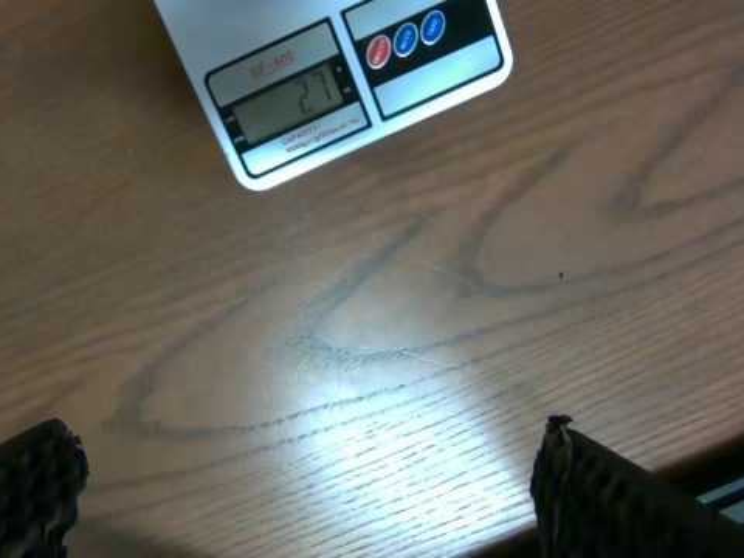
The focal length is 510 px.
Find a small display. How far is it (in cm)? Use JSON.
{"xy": [304, 95], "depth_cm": 24.8}
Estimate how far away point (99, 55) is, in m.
0.26
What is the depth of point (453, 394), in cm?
28.5
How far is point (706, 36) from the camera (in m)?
0.26
